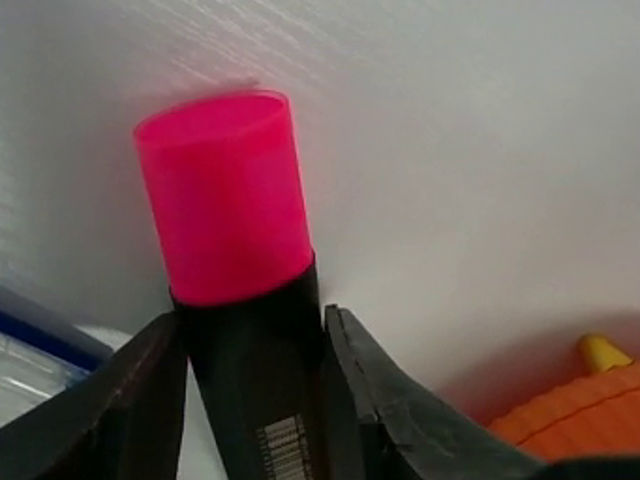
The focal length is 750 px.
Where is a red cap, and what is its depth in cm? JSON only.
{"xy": [220, 154], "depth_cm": 11.7}
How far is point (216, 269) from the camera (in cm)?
12.7
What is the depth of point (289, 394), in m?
0.145
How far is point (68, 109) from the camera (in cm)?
12.4
